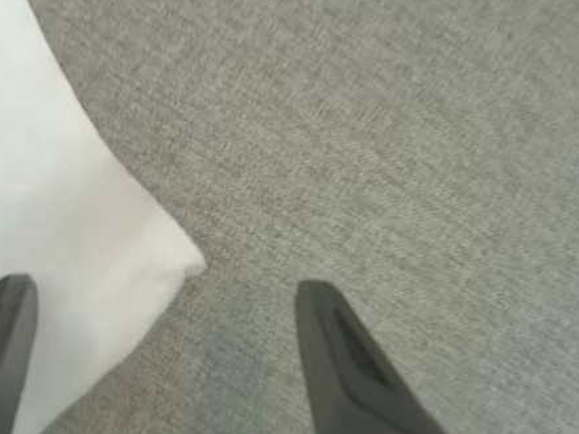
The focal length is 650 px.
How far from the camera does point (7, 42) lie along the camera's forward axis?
0.122 meters

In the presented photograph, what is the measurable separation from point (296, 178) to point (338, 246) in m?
0.017

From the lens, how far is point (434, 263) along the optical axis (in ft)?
0.507

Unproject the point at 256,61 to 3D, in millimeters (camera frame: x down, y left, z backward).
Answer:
(-34, 7, -143)

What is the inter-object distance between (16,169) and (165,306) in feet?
0.135

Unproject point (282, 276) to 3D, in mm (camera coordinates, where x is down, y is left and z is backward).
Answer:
(13, 2, -141)

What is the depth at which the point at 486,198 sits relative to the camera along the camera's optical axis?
0.528 ft

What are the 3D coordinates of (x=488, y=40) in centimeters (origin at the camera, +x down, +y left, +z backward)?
(-4.1, -4.5, -16.6)

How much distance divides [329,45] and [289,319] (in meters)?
0.061

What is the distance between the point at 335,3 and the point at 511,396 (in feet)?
0.318

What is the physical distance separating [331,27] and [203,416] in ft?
0.294

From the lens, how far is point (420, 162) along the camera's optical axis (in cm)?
15.6

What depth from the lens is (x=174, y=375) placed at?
0.132 m

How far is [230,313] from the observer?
0.137 m

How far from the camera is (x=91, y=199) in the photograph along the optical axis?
12.3 cm

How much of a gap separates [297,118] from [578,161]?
2.77 inches

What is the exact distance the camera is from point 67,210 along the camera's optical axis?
12.1 centimetres

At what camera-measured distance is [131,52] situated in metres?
0.133
